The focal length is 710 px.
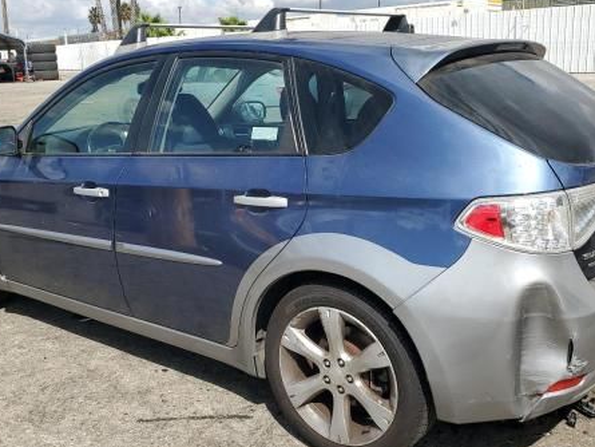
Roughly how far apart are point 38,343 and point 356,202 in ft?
7.83

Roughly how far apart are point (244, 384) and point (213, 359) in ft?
0.64

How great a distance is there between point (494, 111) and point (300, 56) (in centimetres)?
83

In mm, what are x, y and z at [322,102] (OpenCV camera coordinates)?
(100, -476, 2798)

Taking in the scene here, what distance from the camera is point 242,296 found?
2.91 meters

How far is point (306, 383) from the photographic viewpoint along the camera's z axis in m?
2.83

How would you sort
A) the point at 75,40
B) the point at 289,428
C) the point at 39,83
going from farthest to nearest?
1. the point at 75,40
2. the point at 39,83
3. the point at 289,428

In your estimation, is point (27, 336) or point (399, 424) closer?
point (399, 424)

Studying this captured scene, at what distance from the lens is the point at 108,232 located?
11.1ft

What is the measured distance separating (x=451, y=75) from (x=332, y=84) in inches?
18.0

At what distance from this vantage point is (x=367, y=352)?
8.52ft

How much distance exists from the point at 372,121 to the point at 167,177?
3.25 ft

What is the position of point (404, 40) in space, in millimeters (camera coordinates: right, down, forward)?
(458, -782, 3044)

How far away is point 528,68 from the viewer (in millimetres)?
3030

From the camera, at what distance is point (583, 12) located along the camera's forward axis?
25.7m

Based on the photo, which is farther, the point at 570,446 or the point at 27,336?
the point at 27,336

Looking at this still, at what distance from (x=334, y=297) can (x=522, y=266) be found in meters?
0.68

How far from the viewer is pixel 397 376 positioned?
254cm

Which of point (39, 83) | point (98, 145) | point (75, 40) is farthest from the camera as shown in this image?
point (75, 40)

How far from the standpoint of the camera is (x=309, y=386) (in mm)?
2825

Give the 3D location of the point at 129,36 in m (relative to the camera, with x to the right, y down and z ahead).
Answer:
(-0.94, -1.04, 3.98)

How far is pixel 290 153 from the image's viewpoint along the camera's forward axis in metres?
2.78

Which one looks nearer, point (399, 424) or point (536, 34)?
point (399, 424)
